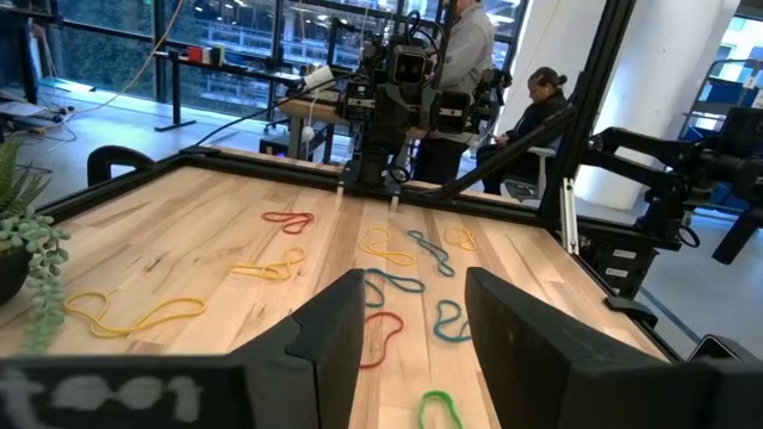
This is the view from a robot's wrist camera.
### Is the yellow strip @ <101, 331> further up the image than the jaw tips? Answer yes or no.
no

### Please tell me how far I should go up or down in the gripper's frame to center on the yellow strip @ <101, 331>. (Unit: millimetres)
142 millimetres down

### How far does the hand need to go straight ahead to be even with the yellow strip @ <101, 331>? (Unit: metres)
0.17 metres

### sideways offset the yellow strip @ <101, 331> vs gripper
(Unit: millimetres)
246 millimetres left

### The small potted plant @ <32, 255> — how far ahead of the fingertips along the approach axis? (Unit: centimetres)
19 centimetres

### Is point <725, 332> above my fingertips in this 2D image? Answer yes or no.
no

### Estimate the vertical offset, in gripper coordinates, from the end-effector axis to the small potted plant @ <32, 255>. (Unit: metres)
0.08 metres down

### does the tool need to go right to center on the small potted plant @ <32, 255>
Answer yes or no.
no

